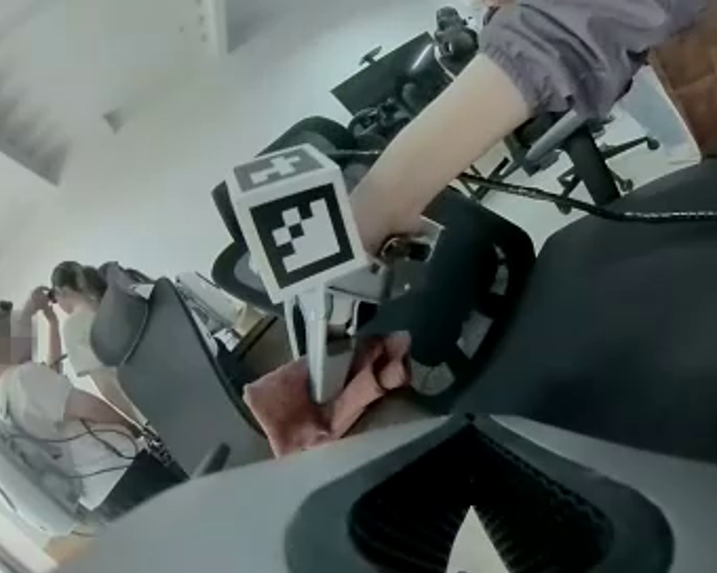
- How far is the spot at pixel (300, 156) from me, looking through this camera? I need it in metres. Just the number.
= 0.208
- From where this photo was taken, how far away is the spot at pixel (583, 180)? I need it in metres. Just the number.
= 0.480
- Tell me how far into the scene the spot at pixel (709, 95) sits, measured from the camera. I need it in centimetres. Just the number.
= 36.0
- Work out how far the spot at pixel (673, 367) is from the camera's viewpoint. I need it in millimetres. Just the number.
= 193
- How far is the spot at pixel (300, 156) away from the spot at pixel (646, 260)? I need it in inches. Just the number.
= 16.2
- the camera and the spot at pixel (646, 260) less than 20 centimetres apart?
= no
